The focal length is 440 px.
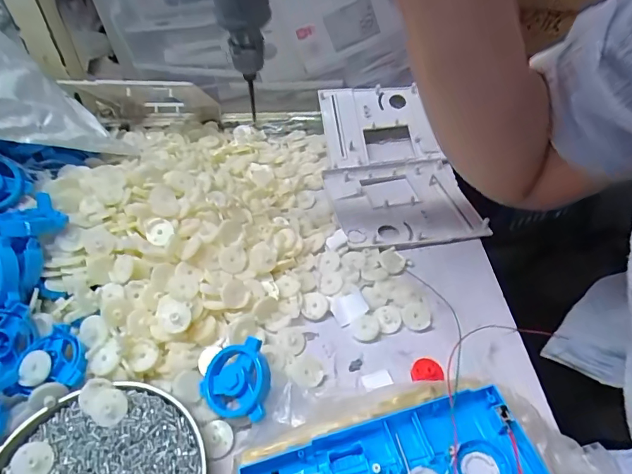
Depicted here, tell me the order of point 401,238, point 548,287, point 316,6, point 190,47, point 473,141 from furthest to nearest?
point 548,287
point 190,47
point 316,6
point 401,238
point 473,141

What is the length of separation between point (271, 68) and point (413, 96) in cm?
18.1

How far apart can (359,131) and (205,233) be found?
0.824 feet

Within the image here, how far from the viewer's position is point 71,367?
306 millimetres

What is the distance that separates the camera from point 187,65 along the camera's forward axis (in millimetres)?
555

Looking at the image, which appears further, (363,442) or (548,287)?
(548,287)

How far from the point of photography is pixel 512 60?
270 millimetres

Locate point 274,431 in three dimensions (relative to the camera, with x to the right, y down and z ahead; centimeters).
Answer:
(-2.7, 12.9, 29.1)

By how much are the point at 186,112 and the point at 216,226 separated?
0.858 ft

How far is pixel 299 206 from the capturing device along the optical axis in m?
0.475

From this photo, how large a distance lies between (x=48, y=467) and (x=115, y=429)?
0.140 ft

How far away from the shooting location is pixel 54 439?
28.8 centimetres

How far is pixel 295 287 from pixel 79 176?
22.9cm

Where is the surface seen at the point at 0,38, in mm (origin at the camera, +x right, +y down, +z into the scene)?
(-296, -187, 412)

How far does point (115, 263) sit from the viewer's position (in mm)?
361

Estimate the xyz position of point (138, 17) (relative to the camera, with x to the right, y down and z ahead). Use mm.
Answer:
(-214, -266, 530)

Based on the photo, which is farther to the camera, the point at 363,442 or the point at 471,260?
the point at 471,260

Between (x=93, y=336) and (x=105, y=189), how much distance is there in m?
0.138

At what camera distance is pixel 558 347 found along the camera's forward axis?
38.5cm

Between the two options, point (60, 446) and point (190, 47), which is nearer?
point (60, 446)

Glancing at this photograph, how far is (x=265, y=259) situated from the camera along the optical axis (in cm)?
38.1

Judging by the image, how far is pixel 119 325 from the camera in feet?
1.114

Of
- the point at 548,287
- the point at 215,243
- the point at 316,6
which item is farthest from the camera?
the point at 548,287
